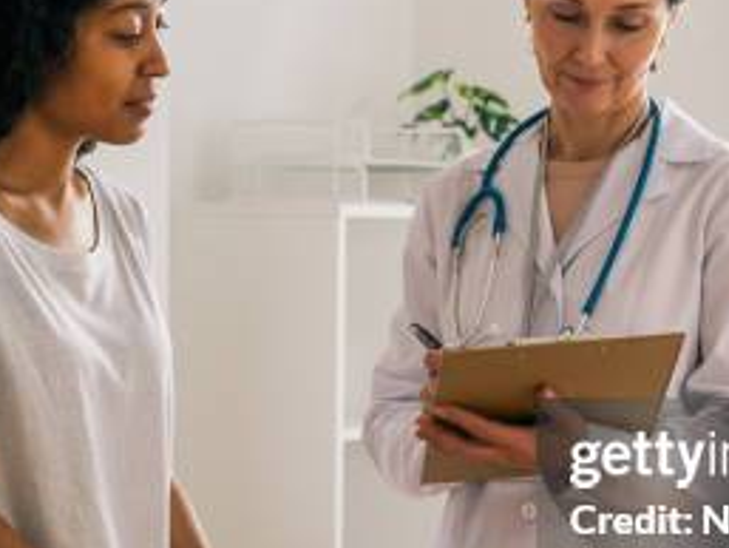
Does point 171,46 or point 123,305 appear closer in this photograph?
point 123,305

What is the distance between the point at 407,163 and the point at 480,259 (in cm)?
159

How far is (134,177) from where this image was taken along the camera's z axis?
311 centimetres

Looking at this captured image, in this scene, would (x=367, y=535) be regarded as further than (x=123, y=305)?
Yes

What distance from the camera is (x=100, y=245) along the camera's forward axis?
2090 mm

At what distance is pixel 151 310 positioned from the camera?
83.1 inches

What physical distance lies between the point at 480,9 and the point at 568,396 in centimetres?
226

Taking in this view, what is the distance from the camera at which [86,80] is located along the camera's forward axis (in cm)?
202

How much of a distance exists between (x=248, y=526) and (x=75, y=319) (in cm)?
154

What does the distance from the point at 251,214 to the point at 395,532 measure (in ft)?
2.44

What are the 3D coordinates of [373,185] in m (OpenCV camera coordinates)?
(0.01, -0.15, 3.78)

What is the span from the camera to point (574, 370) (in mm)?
1865

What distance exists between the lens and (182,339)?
3498 mm

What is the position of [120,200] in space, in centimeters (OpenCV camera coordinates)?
(-24, -7, 216)

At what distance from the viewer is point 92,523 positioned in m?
1.97

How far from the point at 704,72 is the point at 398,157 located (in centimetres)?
56

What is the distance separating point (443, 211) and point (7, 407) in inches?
19.3

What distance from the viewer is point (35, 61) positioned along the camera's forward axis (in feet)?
6.56

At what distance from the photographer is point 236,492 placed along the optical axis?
3.51 m

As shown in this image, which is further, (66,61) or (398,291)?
(398,291)

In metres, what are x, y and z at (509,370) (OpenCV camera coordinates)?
(0.12, 0.08, 1.87)
